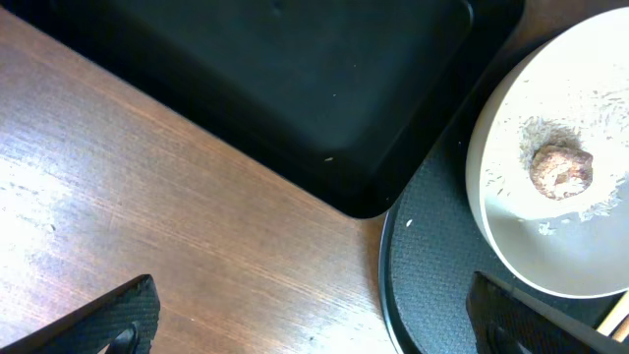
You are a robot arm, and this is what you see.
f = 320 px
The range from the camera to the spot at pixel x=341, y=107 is 239 mm.
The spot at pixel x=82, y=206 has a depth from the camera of 234 mm.
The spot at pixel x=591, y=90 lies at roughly 253 mm from the camera.
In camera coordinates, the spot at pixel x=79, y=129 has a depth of 223 mm.
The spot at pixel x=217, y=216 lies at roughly 247 mm from the camera.
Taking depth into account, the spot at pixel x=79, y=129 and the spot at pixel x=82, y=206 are 57 mm apart.
